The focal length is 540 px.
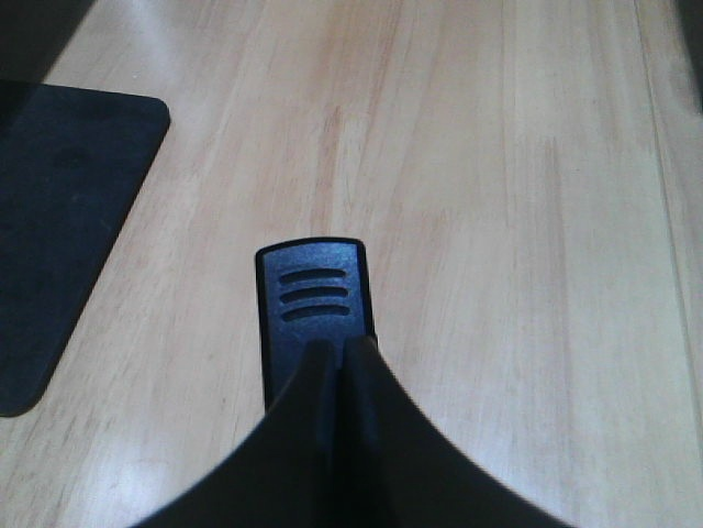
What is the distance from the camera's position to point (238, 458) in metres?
0.073

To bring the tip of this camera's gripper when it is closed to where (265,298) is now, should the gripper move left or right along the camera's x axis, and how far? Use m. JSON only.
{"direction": "left", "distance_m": 0.021}

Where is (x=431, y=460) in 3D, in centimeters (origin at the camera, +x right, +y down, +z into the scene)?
(1.2, 3.0, 7.2)

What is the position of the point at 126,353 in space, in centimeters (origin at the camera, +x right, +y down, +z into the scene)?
(-9.4, 5.1, 23.9)

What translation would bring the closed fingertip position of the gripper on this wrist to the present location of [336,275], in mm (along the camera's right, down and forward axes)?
(-1, -20, 26)

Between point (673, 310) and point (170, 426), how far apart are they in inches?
8.46

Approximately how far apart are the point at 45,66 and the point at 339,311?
315mm

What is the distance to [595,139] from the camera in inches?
11.25

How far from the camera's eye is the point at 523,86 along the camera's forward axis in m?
0.312

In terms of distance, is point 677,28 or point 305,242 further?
point 677,28

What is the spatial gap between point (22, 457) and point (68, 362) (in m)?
0.040

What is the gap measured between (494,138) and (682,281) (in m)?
0.111

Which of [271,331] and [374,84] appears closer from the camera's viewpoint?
[271,331]

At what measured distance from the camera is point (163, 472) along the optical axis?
21.3cm

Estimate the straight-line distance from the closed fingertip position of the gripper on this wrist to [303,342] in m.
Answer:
0.026

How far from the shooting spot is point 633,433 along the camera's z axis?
0.676 ft

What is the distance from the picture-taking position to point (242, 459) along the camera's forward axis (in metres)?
0.072

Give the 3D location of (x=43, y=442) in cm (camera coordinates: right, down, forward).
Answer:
(-12.1, 8.4, 22.2)

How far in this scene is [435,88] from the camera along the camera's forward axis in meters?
0.316

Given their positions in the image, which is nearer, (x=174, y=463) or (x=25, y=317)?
(x=174, y=463)

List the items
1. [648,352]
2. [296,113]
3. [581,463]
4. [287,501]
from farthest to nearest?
[296,113] > [648,352] > [581,463] > [287,501]

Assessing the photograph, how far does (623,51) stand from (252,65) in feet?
0.729

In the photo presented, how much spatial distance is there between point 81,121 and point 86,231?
3.04 inches

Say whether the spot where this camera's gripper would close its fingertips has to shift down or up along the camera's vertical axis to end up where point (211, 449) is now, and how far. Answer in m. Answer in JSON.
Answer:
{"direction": "down", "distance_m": 0.054}

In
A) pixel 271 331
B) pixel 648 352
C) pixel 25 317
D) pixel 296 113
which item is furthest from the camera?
pixel 296 113

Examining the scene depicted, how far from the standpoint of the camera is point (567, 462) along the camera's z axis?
0.663 ft

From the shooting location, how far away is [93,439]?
8.73 inches
